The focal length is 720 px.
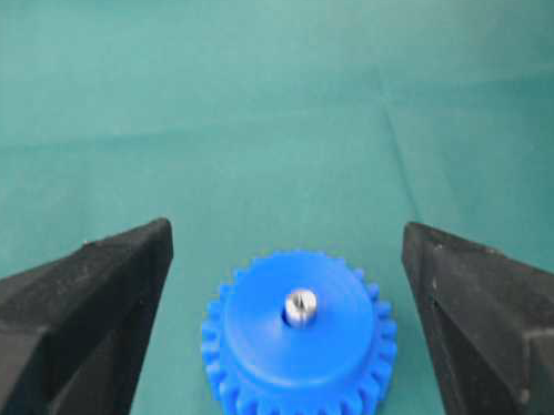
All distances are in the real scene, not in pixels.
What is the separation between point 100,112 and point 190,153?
0.061 m

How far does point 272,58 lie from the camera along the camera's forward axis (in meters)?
0.425

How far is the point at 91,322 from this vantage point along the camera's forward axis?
0.375 feet

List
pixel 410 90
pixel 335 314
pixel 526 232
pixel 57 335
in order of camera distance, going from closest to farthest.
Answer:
pixel 57 335 → pixel 335 314 → pixel 526 232 → pixel 410 90

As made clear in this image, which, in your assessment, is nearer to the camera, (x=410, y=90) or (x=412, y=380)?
(x=412, y=380)

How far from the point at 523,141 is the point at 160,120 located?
197 mm

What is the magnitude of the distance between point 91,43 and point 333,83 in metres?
0.148

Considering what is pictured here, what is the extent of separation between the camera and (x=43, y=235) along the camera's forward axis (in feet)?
1.169

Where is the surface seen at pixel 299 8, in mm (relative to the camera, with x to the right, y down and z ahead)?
(14, -124, 450)

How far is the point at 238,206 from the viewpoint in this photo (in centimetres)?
36.3

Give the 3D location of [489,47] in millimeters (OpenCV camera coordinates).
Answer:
(125, -95, 426)

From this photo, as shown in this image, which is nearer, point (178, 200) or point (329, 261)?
point (329, 261)

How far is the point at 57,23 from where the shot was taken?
0.447 meters

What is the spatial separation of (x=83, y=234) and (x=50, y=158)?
2.18 inches

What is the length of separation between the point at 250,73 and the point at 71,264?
1.017ft

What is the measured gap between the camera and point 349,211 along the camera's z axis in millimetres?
360

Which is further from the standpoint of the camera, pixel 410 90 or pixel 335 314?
pixel 410 90

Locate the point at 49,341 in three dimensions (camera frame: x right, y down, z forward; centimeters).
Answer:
(-3.1, 1.8, 9.8)

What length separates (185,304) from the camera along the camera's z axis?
332 millimetres

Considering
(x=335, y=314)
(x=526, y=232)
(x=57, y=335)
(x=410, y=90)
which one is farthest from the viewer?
(x=410, y=90)

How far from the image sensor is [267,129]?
39.3 cm

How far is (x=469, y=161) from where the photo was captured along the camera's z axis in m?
0.377

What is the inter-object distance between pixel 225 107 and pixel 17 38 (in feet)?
0.466
